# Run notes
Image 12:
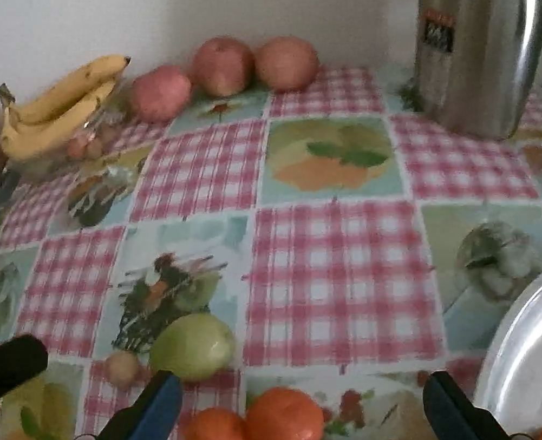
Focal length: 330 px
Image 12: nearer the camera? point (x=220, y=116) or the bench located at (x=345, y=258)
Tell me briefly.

Should be the bench located at (x=345, y=258).

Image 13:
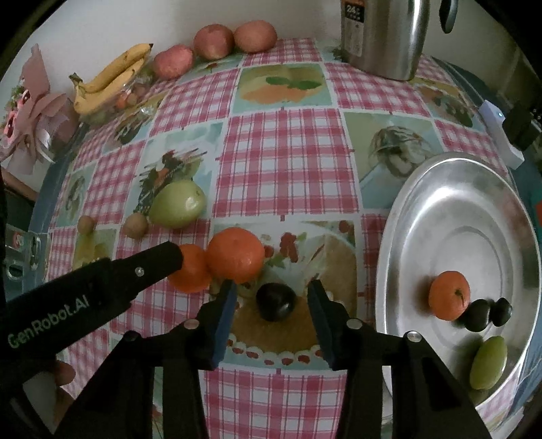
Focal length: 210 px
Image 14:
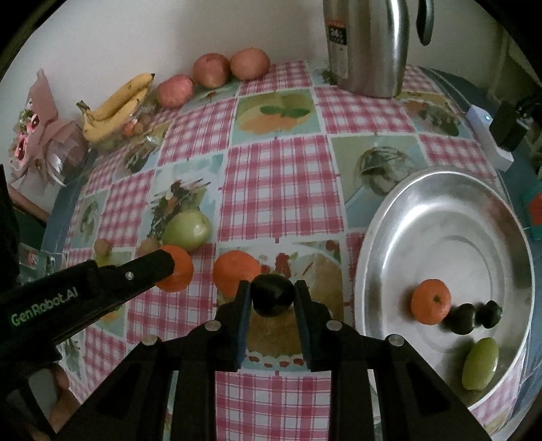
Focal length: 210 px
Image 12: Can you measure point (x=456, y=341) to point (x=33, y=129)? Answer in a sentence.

I get 20.2 inches.

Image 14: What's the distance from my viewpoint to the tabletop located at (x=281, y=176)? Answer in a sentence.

Its depth is about 8.2 inches.

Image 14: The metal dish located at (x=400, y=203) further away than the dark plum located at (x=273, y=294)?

Yep.

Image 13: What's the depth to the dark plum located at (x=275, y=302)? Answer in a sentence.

It's 5.0 inches away.

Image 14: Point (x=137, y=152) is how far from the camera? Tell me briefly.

Depth: 11.7 inches.

